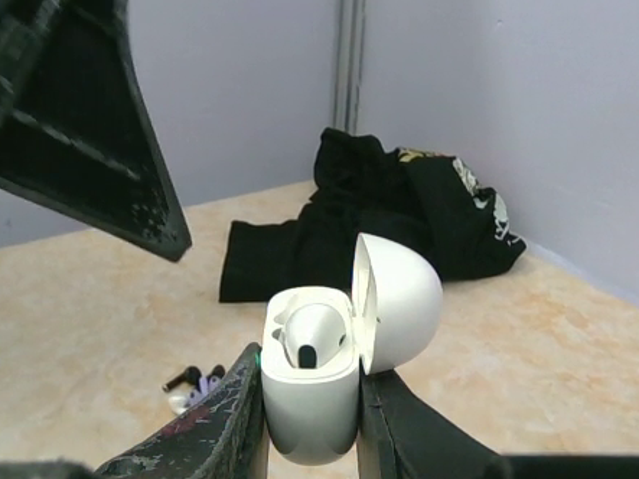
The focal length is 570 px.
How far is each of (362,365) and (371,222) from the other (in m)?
0.493

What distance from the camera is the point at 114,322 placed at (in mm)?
541

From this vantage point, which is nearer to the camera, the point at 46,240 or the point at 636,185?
the point at 636,185

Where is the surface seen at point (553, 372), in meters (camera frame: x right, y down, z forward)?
(0.213, 0.121, 0.500)

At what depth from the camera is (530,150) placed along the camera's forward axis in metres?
0.707

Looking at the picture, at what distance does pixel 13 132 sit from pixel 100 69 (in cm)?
3.5

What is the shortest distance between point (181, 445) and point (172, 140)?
769 millimetres

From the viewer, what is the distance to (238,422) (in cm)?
9.4

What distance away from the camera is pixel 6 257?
64.2cm

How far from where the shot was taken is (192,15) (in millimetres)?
762

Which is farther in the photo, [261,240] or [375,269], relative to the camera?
[261,240]

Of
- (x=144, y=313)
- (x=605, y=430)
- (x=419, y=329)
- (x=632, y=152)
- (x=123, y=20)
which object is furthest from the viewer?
(x=632, y=152)

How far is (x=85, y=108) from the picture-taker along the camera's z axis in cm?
19.7

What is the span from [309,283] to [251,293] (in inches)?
2.38

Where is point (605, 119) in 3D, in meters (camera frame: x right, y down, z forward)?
(0.313, -0.132, 0.617)

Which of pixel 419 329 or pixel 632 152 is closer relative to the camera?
pixel 419 329

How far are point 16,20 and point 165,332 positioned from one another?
0.386 m

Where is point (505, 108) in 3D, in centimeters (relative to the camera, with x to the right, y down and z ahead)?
(23.7, -16.5, 72.3)

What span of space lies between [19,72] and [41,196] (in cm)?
4.1

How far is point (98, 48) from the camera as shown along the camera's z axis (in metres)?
0.194

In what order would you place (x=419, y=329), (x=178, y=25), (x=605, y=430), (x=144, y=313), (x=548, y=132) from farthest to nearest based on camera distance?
(x=178, y=25) > (x=548, y=132) > (x=144, y=313) > (x=605, y=430) > (x=419, y=329)

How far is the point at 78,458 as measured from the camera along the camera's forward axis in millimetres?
393

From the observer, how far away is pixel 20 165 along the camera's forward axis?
0.194 m
